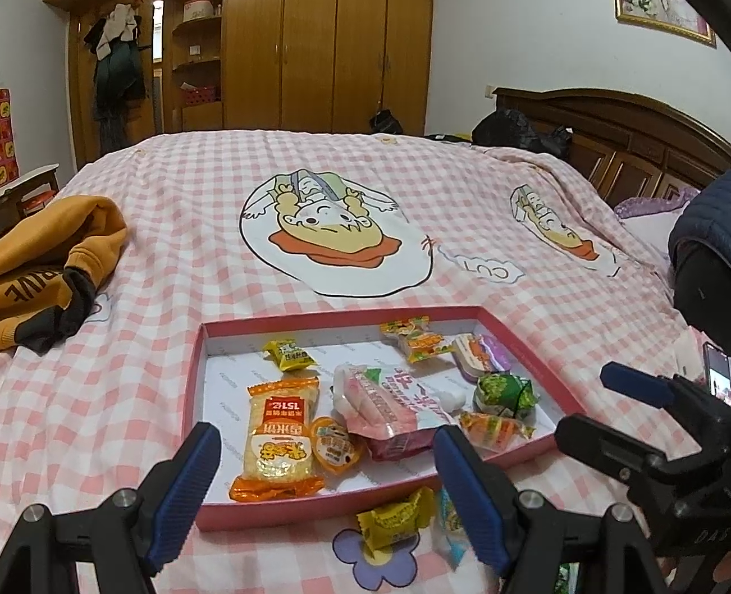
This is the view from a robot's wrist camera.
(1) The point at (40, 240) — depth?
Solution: 27.8 centimeters.
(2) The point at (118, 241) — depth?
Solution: 36.8 centimeters.
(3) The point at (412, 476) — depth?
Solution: 19.6 centimeters.
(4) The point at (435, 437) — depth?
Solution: 11.3 centimeters.
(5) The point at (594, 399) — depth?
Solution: 25.5 centimeters.
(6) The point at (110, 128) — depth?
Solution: 203.7 centimeters.
